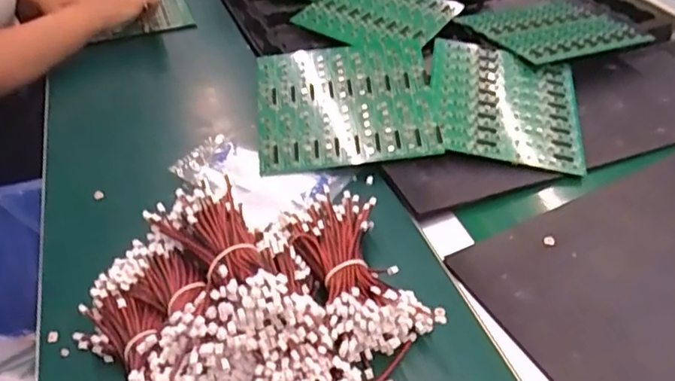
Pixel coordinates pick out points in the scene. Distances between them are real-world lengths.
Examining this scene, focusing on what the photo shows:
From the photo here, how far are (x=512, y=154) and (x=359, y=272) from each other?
0.804 ft

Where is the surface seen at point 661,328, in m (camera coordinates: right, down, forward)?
(0.269, 0.115, 0.482)

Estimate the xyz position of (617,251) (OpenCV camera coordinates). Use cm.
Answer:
(25.9, 5.7, 53.7)

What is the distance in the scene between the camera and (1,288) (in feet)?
2.966

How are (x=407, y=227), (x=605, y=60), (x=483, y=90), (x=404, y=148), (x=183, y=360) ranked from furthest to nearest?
1. (x=605, y=60)
2. (x=483, y=90)
3. (x=404, y=148)
4. (x=407, y=227)
5. (x=183, y=360)

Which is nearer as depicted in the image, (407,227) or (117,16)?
(407,227)

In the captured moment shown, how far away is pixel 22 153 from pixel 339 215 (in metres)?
0.624

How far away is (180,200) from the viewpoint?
47.7 cm

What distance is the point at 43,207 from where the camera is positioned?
841 millimetres

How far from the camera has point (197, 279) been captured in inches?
18.25

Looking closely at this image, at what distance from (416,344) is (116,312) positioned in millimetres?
238

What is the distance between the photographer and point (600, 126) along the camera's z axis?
674 mm

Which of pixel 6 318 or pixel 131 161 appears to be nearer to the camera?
pixel 131 161

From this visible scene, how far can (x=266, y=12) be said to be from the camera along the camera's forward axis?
0.887 metres

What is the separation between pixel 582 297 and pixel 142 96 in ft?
2.048

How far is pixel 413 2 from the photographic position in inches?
33.99

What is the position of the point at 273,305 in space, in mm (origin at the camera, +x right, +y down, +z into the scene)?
(-43, 78, 395)

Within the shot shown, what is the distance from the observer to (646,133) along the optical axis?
0.662 metres

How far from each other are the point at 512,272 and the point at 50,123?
2.069 feet

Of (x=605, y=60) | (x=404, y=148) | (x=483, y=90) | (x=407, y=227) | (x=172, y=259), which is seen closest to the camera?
(x=172, y=259)

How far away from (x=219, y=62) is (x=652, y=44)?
0.651m

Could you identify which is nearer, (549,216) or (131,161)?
(549,216)

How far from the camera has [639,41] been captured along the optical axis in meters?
0.754
